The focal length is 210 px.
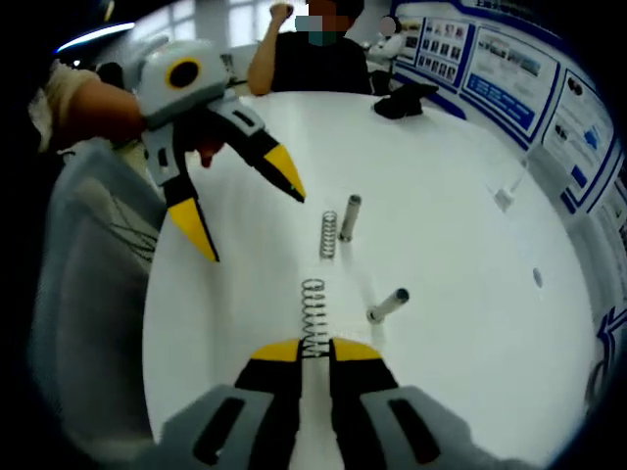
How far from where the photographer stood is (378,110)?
0.43 meters

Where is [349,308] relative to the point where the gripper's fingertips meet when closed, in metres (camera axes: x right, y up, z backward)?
(0.025, 0.001, -0.053)

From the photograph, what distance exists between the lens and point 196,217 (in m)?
0.12

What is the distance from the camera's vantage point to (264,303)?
176 mm

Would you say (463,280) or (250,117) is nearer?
(250,117)

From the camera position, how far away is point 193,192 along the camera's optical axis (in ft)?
0.41

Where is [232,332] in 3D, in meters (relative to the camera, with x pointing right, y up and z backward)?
(-0.074, -0.080, -0.157)

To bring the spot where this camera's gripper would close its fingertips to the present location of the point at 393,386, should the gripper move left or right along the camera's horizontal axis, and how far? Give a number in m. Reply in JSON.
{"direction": "right", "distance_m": 0.023}

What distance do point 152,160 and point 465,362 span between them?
0.34 metres

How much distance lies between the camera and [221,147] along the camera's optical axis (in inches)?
6.86

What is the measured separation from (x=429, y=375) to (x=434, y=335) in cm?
4.2

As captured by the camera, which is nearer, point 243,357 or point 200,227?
point 200,227

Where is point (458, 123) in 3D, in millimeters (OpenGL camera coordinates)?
(542, 452, -556)

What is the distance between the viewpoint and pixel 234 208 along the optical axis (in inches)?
9.24

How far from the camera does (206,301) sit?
170 millimetres

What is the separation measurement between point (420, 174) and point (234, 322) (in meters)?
0.34

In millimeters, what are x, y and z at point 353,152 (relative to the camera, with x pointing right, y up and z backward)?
(61, 150, -320)

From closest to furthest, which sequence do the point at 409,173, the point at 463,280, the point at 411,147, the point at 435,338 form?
the point at 435,338, the point at 463,280, the point at 409,173, the point at 411,147

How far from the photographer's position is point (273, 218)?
0.23 m

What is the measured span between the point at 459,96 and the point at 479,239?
2801 mm

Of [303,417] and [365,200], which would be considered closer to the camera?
[303,417]

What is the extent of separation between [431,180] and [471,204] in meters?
0.09

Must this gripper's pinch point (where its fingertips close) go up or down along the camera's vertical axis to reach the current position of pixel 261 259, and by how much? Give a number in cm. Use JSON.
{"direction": "up", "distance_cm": 4.3}

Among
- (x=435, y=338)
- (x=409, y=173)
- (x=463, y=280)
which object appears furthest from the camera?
(x=409, y=173)

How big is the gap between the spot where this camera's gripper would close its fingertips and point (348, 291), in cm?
6.9

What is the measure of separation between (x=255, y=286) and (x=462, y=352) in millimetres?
225

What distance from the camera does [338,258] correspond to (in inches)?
8.11
